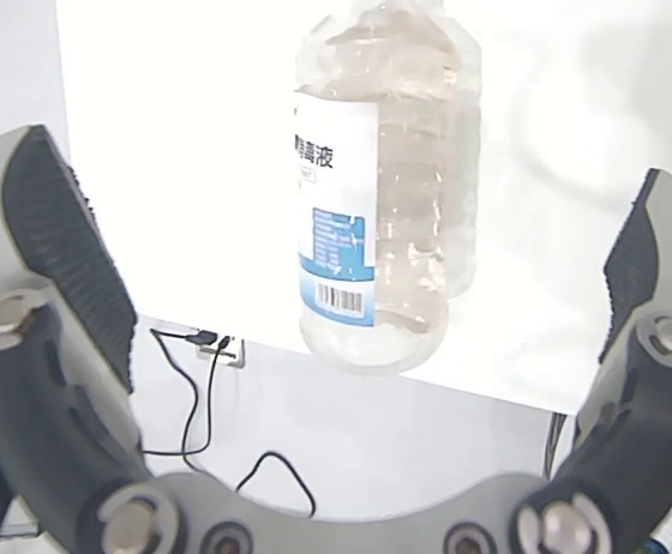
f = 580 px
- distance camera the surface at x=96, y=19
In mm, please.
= 297
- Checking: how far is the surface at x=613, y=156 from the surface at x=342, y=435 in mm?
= 1000
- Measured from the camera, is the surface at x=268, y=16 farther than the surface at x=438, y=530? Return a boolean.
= True
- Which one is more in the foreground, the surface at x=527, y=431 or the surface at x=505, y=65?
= surface at x=505, y=65
